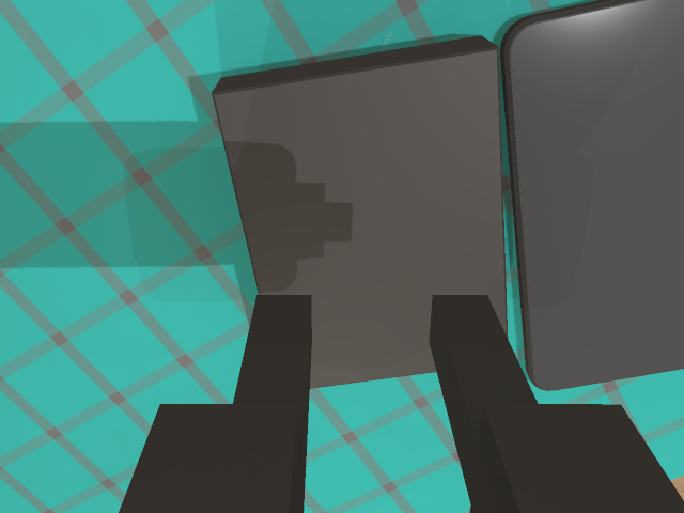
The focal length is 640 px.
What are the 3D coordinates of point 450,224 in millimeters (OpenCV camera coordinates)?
(37, -11, 222)

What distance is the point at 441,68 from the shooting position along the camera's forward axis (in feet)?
0.649

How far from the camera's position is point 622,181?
234 mm

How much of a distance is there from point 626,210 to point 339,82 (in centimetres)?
11.9

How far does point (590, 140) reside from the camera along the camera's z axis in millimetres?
227

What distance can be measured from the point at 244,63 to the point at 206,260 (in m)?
0.077

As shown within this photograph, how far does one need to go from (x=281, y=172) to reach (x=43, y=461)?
0.191 m

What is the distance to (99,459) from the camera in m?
0.296

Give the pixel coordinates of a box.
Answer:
(372,196)

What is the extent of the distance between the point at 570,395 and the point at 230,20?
0.211 meters

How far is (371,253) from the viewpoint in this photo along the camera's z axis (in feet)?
0.740

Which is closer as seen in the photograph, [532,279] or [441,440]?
[532,279]

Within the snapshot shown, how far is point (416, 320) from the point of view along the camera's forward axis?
9.40 inches

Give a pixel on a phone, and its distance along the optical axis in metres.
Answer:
(617, 183), 0.235 metres

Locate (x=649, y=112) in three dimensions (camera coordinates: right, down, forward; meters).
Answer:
(0.105, -0.049, 0.223)

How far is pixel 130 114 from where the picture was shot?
22.5 cm

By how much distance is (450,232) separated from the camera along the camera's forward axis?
223mm
